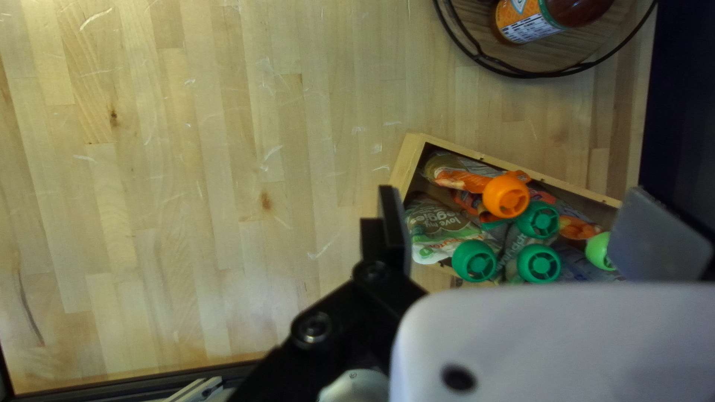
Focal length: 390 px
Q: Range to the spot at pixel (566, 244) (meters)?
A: 0.382 meters or so.
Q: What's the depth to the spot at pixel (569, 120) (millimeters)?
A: That's 463 millimeters.
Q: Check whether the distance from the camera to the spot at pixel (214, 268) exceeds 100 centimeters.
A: no
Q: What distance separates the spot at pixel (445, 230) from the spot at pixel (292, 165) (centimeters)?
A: Estimated: 17.9 centimeters.
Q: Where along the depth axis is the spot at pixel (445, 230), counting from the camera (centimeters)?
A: 36.4 centimeters from the camera.
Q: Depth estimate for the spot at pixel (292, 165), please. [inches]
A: I'd estimate 17.0 inches.
